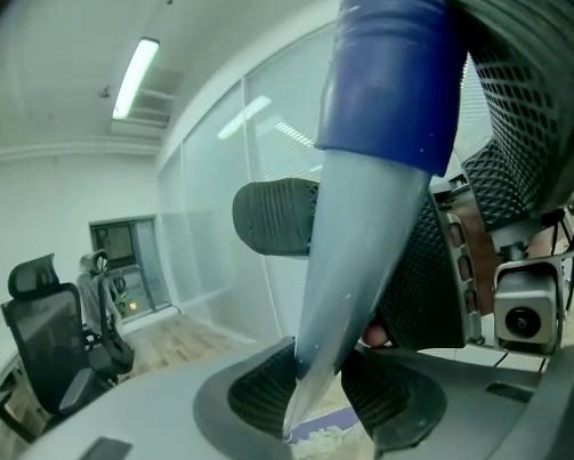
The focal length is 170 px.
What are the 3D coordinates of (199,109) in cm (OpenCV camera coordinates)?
(-102.6, -138.1, 174.1)

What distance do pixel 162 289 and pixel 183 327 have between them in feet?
4.41

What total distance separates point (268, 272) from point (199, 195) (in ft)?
3.87

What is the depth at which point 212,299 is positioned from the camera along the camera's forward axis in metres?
1.86

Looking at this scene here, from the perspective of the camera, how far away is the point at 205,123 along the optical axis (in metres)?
1.65

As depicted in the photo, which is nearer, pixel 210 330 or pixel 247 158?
pixel 247 158

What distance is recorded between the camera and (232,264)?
150.7 centimetres

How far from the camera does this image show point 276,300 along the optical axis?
1.21 m

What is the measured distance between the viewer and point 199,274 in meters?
2.00

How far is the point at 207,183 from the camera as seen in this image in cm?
165.9

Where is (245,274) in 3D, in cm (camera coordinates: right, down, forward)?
(-34.6, 36.2, 140.2)

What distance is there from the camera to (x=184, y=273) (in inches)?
91.79

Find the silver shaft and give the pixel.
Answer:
(345, 269)

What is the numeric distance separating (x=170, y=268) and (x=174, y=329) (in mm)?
1036

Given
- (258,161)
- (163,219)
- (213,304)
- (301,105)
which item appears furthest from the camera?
(163,219)

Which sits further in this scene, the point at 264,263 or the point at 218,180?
the point at 218,180

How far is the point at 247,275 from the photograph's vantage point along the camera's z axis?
1.39 m

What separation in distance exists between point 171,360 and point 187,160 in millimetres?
2220
